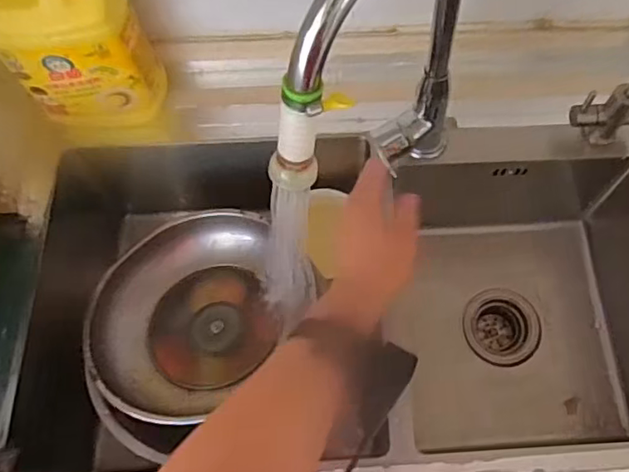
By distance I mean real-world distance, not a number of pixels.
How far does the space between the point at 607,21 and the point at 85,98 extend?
0.674 meters

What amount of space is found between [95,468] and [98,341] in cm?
20.4

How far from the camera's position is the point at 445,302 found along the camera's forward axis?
0.818 m

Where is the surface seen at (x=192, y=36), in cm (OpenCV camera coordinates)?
(-15.3, -25.4, 73.2)

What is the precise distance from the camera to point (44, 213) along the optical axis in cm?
71.3

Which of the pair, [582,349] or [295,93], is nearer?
[295,93]

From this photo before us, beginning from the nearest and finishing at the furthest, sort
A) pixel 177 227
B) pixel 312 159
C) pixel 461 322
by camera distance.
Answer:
pixel 312 159
pixel 177 227
pixel 461 322

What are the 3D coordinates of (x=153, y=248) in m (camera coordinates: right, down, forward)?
(-0.195, 0.014, 0.722)

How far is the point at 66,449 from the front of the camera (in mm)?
733

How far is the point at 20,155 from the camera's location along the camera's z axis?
71.1cm

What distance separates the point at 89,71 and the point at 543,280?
26.15 inches

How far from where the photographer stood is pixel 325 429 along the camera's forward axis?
42.1 cm

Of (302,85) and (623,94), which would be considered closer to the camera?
(302,85)

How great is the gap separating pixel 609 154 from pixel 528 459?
0.399 meters

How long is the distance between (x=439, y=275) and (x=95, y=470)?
524 millimetres

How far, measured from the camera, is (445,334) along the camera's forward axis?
0.802 meters

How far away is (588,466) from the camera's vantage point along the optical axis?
1.817 feet

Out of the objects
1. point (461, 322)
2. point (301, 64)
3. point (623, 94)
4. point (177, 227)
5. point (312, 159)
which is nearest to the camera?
point (301, 64)

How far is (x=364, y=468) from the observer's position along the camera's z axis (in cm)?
57.0

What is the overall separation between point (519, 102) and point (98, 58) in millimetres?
586

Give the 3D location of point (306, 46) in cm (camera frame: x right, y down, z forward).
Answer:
(-0.5, -12.9, 38.2)

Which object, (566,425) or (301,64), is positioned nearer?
(301,64)

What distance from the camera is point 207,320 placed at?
721 millimetres
